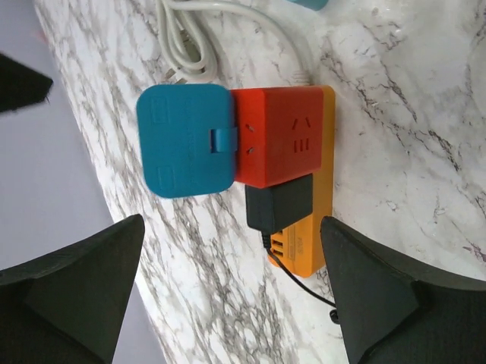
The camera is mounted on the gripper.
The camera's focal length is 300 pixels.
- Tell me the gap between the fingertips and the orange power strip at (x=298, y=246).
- 12.0 cm
